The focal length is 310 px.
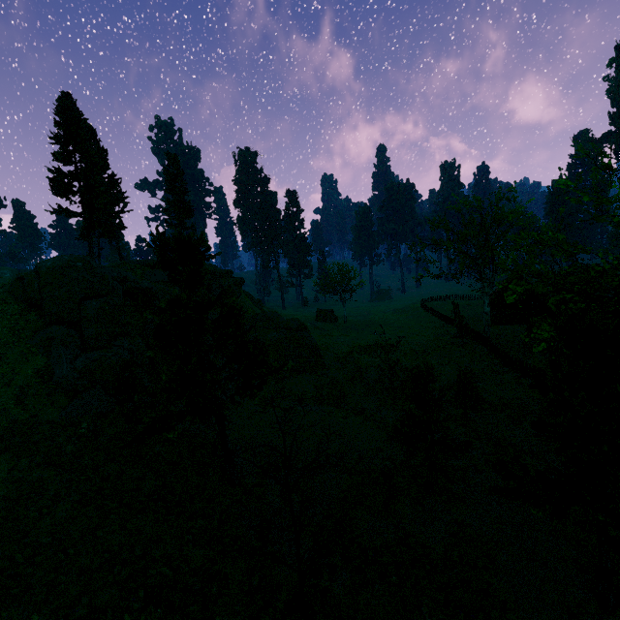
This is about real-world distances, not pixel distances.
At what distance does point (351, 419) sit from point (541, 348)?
13869 mm

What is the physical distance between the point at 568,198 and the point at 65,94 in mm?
39511

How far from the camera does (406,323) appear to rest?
168 feet

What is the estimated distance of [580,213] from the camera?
257 feet

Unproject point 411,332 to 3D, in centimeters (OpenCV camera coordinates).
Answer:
(1437, 323, 4400)

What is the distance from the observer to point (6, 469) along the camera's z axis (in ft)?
45.5

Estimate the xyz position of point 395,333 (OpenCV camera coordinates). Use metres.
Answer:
(12.26, 3.40, 44.34)

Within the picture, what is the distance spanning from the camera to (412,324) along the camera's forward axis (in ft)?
164

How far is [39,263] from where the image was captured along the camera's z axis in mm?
22578

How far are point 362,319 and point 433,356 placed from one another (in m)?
29.9

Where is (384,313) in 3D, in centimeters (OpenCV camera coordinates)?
(1611, 74, 6738)

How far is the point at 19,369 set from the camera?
64.5 ft

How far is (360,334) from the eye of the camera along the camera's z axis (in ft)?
147

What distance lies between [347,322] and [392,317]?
1130cm

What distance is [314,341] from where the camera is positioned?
31.5 m

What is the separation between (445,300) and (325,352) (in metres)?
44.2

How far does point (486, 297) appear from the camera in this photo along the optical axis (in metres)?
33.8
